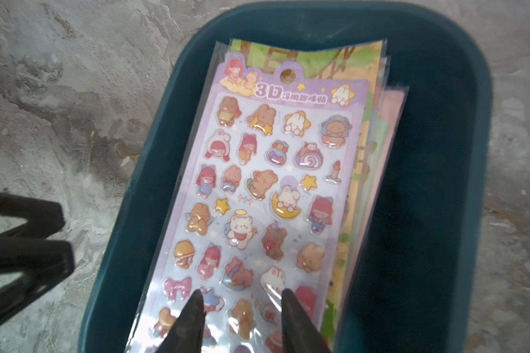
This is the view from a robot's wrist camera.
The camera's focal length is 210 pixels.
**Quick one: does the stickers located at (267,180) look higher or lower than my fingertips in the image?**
In the image, the stickers located at (267,180) appears higher than the fingertips.

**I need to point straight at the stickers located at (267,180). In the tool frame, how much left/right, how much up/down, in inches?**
To center the stickers located at (267,180) on the tool axis, the gripper moves 0.5 in to the right and 1.3 in up.

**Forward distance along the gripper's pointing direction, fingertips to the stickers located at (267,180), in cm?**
It's 5.2 cm.

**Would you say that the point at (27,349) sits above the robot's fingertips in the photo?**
No.

